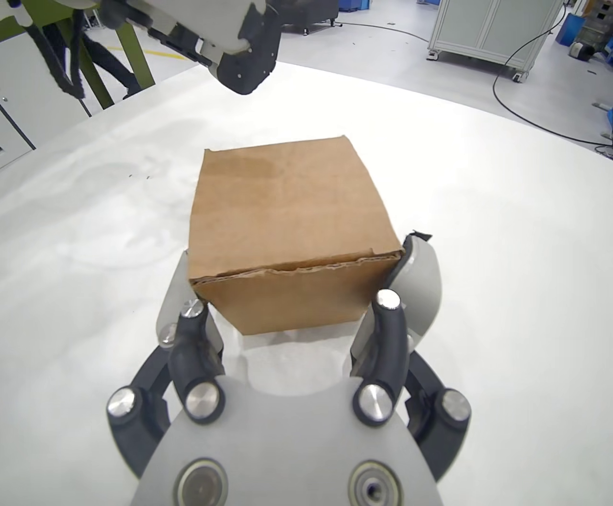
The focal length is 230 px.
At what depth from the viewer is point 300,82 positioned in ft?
1.170

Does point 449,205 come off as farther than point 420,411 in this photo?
Yes

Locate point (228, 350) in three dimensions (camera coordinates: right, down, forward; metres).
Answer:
(-0.043, 0.067, 0.155)

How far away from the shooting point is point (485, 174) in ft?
0.737

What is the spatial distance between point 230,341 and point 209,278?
0.091 metres

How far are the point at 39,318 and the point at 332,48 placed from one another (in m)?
3.444

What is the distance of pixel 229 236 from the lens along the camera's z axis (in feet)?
0.296

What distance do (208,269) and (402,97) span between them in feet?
1.221

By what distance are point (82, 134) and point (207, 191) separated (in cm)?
35.9

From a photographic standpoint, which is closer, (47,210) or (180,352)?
(180,352)

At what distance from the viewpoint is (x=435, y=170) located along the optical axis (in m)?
0.232

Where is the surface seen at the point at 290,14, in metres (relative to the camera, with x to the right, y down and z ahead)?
(-0.013, -3.212, 2.894)

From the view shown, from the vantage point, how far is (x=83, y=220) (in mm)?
221

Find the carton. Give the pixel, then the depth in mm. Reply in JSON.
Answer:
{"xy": [287, 211], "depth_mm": 95}

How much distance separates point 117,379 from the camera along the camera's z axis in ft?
0.484

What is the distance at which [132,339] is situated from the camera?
161 mm

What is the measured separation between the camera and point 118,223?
8.52 inches

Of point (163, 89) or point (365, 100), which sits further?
point (163, 89)
